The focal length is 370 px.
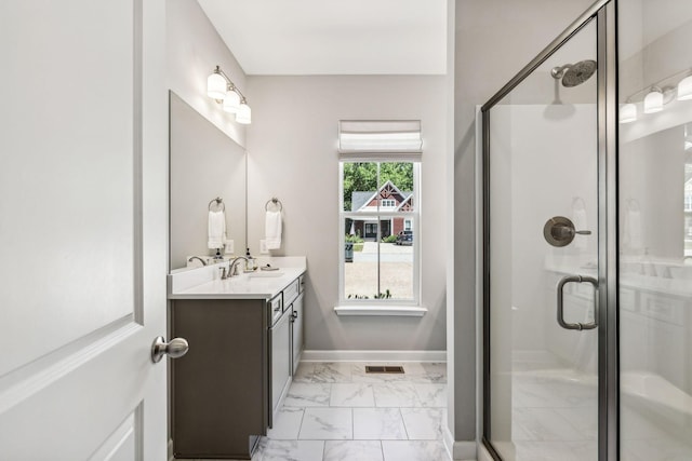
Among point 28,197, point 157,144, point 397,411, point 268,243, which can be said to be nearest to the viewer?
point 28,197

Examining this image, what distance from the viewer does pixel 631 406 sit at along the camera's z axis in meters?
1.03

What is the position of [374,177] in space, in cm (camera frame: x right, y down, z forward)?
(27, -50, 351)

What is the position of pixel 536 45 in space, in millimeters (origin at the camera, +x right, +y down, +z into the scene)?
(991, -960, 1929)

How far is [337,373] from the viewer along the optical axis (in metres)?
3.15

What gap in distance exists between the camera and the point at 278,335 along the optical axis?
7.33 ft

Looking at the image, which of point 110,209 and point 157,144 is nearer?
point 110,209

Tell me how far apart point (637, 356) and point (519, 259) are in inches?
23.3

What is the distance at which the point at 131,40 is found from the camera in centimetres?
75

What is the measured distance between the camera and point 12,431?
1.50ft

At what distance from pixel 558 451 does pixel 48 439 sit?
149 cm

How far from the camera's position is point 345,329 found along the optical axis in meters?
3.46

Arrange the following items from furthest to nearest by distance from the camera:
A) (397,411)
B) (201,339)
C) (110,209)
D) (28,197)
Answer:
(397,411) > (201,339) > (110,209) > (28,197)

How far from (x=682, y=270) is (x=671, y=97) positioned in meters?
0.47

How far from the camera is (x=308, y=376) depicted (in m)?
3.07

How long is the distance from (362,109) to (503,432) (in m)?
2.74

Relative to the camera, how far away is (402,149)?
134 inches

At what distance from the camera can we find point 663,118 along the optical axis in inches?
40.1

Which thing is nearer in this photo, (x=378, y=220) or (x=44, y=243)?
(x=44, y=243)

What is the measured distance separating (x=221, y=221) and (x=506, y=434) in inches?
85.9

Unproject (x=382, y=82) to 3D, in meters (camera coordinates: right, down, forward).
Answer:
(0.33, -1.37, 3.43)

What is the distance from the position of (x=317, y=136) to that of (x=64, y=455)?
124 inches
